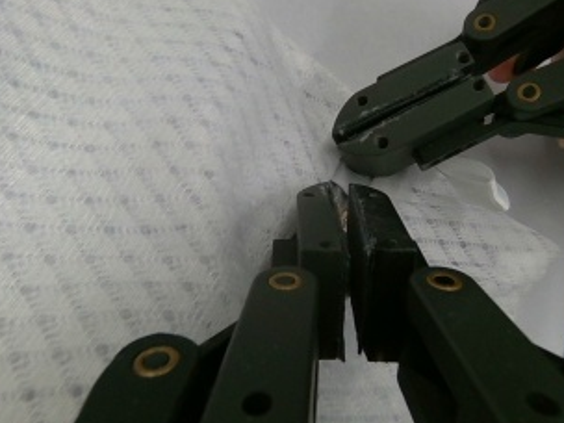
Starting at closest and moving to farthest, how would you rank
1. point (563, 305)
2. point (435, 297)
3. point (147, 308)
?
point (435, 297)
point (147, 308)
point (563, 305)

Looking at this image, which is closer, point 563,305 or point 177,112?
point 177,112

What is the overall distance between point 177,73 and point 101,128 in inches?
1.02

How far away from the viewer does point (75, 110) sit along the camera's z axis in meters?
0.093

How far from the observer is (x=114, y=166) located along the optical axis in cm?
9.3

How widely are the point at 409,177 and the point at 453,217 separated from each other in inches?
0.82

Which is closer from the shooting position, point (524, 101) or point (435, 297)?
point (435, 297)

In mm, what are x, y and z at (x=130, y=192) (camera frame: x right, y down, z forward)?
(-34, -4, 92)

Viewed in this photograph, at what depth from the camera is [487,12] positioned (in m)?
0.101

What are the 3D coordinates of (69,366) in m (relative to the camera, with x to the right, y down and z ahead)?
(-0.040, 0.029, 0.077)

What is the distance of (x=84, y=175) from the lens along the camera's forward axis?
89 mm

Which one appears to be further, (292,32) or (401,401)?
(292,32)

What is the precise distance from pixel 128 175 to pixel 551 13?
0.114 meters

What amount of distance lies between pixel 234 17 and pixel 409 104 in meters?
0.061

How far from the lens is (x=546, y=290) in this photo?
155mm

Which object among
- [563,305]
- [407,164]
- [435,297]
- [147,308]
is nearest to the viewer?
[435,297]

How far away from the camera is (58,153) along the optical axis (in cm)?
8.8

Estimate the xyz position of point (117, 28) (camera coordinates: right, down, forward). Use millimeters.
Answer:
(-42, -47, 104)

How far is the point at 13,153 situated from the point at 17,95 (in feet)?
0.045

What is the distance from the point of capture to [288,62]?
12.7 centimetres

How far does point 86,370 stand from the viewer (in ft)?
0.256

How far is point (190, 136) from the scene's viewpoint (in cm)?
10.3
